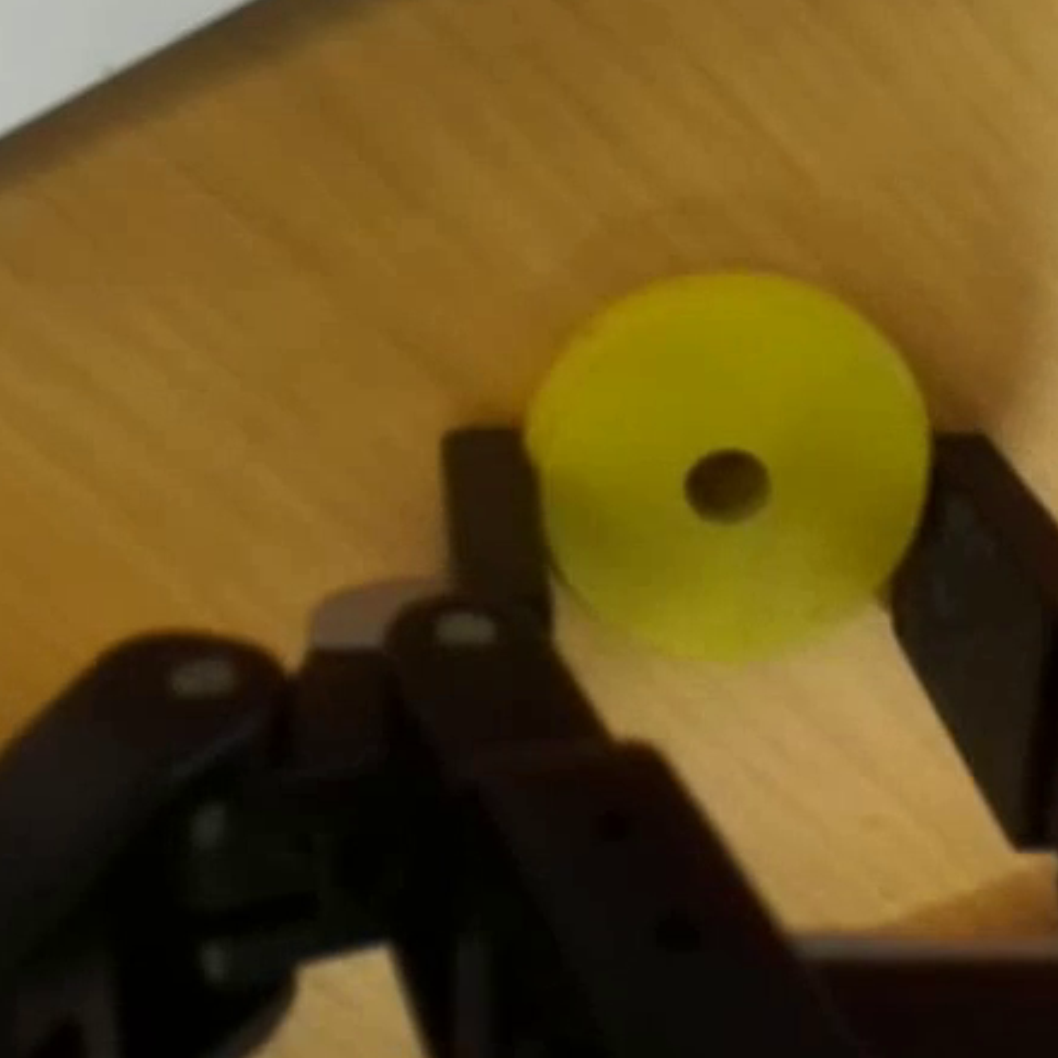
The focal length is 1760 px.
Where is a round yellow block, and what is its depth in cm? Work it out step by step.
Location: (722, 419)
Opposite edges: (694, 277), (775, 653)
Apparent size = sqrt((775 - 694)^2 + (653 - 277)^2) = 385 px
Physical size ≈ 3.6 cm
Distance = focal length * physical size / apparent size = 1760 * 3.6 / 385 = 16.5 cm
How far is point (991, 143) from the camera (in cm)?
15.7
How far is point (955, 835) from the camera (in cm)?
18.2
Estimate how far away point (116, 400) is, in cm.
16.8
